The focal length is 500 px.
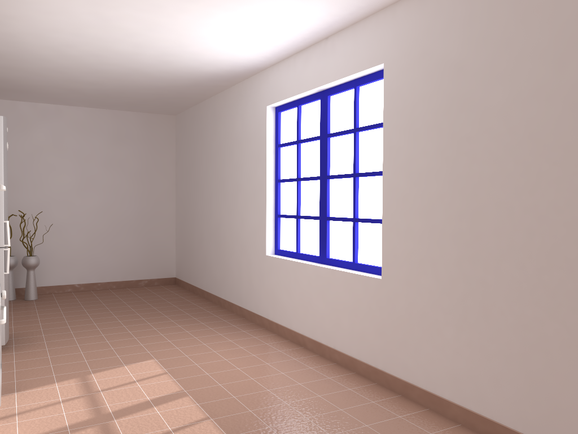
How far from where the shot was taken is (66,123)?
6.69m

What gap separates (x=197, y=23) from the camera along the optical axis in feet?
11.8

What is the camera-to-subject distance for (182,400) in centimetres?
307

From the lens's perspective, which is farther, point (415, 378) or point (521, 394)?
point (415, 378)

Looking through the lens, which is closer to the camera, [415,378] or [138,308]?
[415,378]

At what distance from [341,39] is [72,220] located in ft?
15.4

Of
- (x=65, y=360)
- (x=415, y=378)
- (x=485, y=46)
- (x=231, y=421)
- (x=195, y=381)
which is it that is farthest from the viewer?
(x=65, y=360)

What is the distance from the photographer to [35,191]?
6529mm

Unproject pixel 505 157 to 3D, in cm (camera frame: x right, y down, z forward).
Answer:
(109, -30, 251)

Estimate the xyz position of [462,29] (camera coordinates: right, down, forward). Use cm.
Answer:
(95, -102, 274)

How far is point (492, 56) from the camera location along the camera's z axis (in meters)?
2.57

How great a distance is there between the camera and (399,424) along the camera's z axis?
2.76 m

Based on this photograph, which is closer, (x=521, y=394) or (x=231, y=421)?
(x=521, y=394)

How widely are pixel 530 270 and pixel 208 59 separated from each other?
326cm

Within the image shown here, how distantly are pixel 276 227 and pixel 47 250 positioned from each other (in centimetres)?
356

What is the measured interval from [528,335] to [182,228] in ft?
18.0

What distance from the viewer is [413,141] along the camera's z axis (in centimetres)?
308

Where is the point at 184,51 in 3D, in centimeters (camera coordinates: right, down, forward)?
(-89, -141, 425)

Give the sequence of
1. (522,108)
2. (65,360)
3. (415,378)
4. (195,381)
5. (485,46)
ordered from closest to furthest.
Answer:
(522,108) → (485,46) → (415,378) → (195,381) → (65,360)

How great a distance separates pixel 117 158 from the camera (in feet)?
23.0

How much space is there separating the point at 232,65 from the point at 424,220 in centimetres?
260

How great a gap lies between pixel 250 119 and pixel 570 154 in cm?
341

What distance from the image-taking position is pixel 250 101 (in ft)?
16.8
